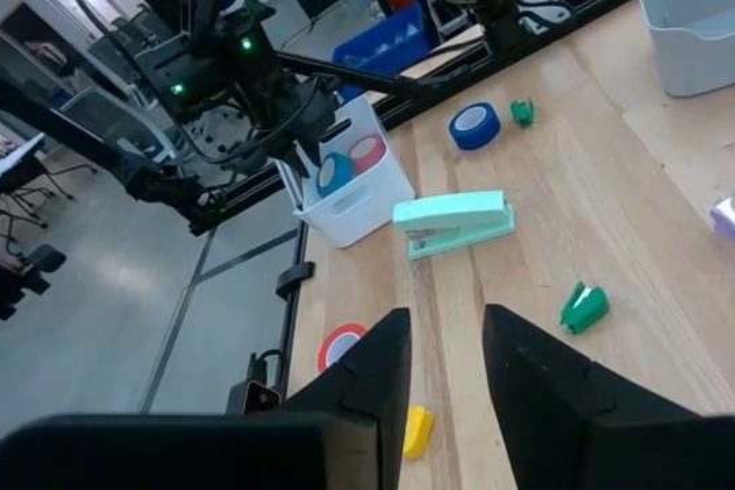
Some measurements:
left or right for the white bin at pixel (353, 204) Left.
Estimate depth: the white bin. Use m. Roughly 0.514 m.
